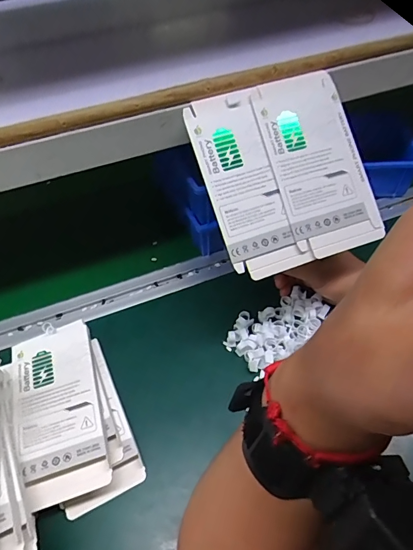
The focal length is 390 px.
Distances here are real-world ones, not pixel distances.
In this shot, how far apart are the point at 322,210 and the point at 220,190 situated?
9.6 cm

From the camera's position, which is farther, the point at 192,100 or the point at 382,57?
the point at 382,57

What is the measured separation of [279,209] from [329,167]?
6.4cm

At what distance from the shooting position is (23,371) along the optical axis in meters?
0.381

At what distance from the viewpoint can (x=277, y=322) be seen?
0.445 m

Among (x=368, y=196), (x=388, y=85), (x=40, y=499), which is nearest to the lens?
(x=40, y=499)

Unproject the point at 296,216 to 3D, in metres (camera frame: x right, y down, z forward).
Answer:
(0.082, -0.053, 0.352)

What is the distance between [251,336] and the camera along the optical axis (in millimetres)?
428

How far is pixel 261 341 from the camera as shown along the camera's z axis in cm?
42.2

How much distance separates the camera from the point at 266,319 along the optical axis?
0.444m

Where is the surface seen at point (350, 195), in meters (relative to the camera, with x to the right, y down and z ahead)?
(0.134, -0.075, 0.362)

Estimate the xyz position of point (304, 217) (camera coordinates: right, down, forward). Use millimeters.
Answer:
(89, -52, 353)

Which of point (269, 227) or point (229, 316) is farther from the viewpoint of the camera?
point (229, 316)

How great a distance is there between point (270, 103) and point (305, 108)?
0.105 ft

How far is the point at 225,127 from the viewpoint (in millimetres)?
349

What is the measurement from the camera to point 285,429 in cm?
16.6

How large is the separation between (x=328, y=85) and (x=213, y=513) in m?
0.372

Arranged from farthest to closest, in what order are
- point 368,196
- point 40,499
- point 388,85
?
1. point 388,85
2. point 368,196
3. point 40,499

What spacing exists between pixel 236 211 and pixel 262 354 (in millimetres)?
158

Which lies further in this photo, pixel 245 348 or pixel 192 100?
pixel 245 348

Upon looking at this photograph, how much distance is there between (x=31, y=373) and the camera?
379 millimetres

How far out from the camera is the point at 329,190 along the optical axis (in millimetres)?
360

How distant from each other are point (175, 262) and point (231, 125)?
0.734ft
